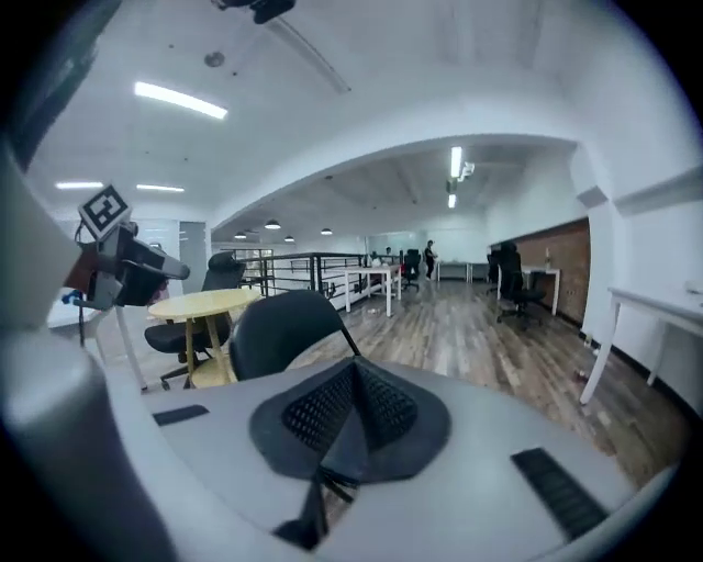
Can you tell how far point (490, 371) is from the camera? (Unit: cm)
105.0 centimetres
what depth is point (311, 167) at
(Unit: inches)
92.7 inches
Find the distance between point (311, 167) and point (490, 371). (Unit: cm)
341.6 centimetres
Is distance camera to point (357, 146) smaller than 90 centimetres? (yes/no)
no
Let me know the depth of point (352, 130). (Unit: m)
1.903 metres
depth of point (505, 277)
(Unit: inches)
76.7 inches
